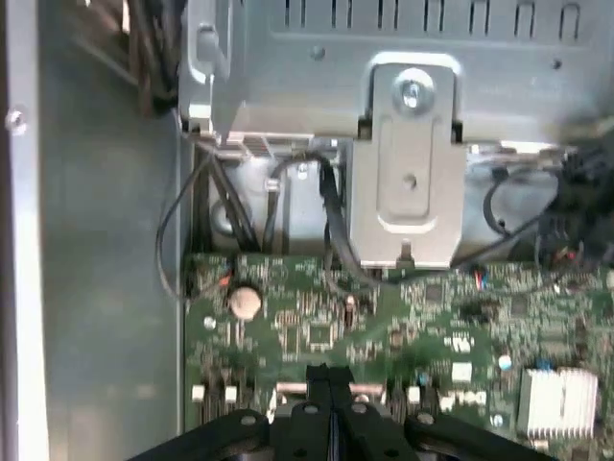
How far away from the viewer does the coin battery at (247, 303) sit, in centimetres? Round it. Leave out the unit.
24
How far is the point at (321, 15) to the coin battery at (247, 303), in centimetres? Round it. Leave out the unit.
17
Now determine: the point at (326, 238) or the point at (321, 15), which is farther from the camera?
point at (326, 238)
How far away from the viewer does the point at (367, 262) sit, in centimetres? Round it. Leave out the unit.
17
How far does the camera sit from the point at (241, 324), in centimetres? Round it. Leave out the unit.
25
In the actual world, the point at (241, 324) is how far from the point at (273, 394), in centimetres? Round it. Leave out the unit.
5
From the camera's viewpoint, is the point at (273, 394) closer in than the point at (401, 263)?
no
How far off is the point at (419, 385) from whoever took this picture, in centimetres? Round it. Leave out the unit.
25
